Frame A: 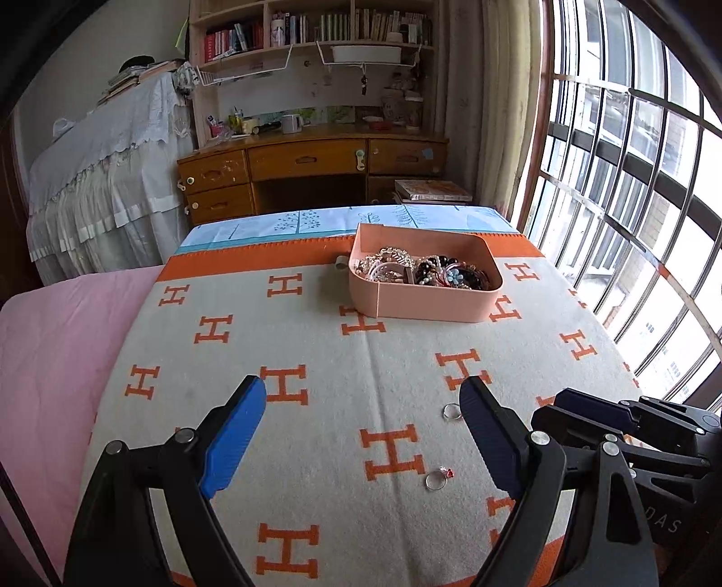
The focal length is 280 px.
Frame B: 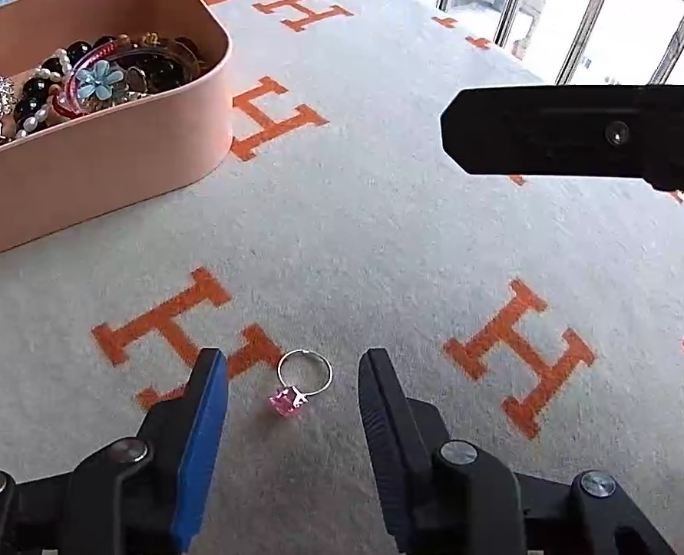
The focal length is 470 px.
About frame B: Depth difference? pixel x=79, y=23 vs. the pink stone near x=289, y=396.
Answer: 5.7 centimetres.
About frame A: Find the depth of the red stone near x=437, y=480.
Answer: 17.7 centimetres.
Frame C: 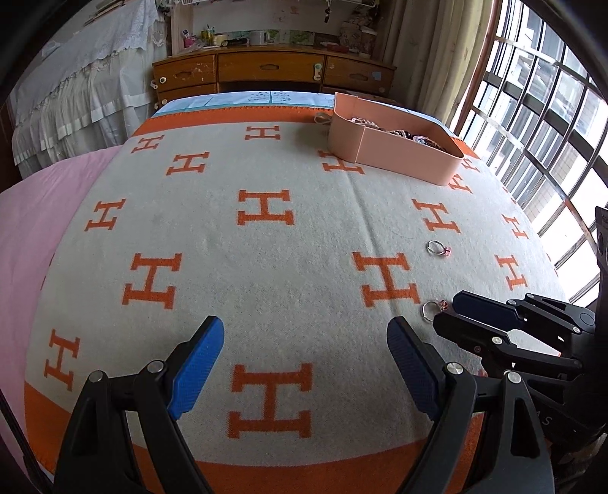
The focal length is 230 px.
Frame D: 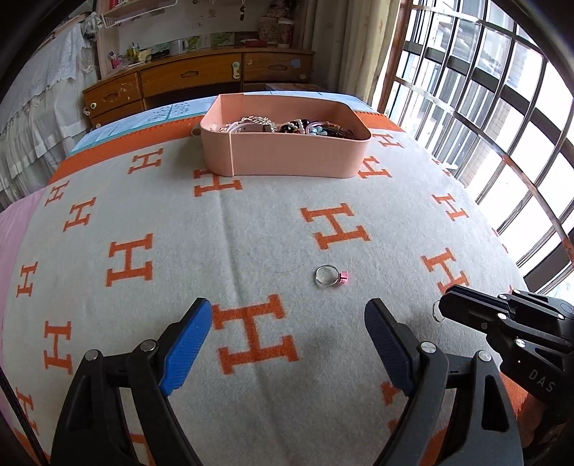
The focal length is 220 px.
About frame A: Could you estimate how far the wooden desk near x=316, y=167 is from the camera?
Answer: 102.9 centimetres.
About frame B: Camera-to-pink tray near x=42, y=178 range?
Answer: 13.2 centimetres.
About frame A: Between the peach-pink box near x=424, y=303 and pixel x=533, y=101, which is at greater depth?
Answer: Pixel x=533, y=101.
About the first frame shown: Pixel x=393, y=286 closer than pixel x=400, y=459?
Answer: No.
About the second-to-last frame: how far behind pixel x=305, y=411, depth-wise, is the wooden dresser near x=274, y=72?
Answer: 70.5 centimetres.
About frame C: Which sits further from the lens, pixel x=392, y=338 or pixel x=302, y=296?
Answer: Pixel x=302, y=296.
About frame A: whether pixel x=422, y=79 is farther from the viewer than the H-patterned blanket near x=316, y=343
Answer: Yes.
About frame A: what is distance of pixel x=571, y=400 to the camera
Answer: 12.5 centimetres.
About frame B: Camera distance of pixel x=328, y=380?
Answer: 14.3 centimetres.
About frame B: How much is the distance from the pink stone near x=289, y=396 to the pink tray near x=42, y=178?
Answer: 10.8 centimetres.
